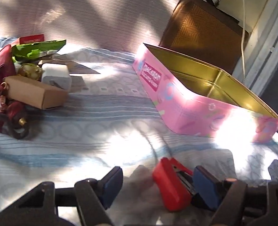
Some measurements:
[request] Which is more close to camera, the stapler located at (172, 189) or the open pink tin located at (209, 107)?
1: the open pink tin
2: the stapler
[reply] 2
[request] How far back from the lens is the brown woven board located at (204, 30)?
1: 122 cm
2: 56 cm
3: 26 cm
[reply] 2
[request] Which one is closer to the lens, the green packet located at (37, 49) or the brown cardboard box located at (35, 95), in this image?
1: the brown cardboard box
2: the green packet
[reply] 1
[request] Depth reading at the white box located at (56, 75)?
1: 28 cm
2: 13 cm
[reply] 1
[request] does the spot at (154, 140) exceed 50 cm in distance from the camera
1: Yes
2: No
[reply] 2
[request] As seen in the photo, which lies farther from the camera: the spot at (56, 47) or the spot at (261, 125)?
1: the spot at (261, 125)
2: the spot at (56, 47)
[reply] 1
